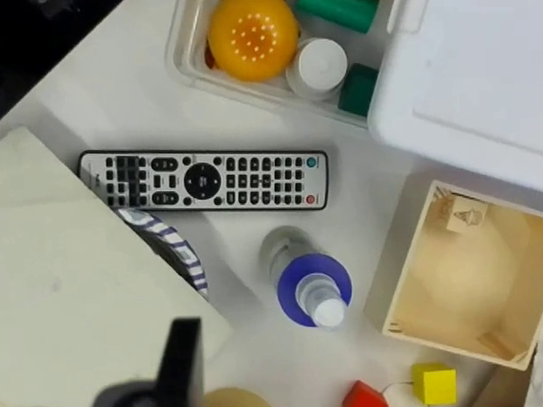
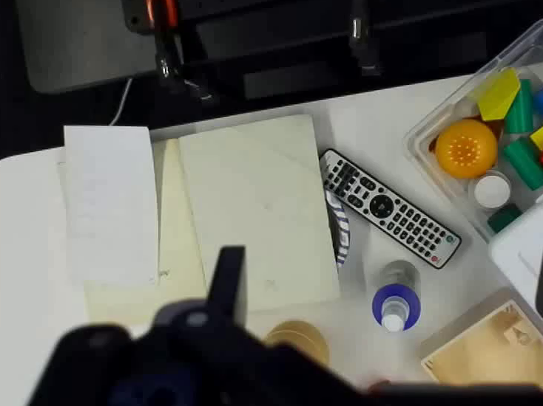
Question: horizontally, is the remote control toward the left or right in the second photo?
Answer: right

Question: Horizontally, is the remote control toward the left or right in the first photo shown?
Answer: left

